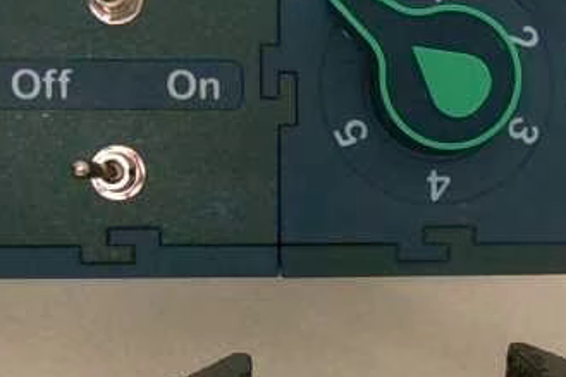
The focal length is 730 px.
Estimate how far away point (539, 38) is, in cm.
22.5
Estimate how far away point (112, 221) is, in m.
0.224
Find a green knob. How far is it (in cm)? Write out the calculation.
Location: (444, 78)
Endpoints: (399, 133), (434, 5)
Apparent span = √((434 - 399)² + (133 - 5)²) = 133 px
Physical span ≈ 3.9 cm
Depth = focal length × physical span / apparent span = 730 × 3.9 / 133 = 21.4 cm
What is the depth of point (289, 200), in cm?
22.6
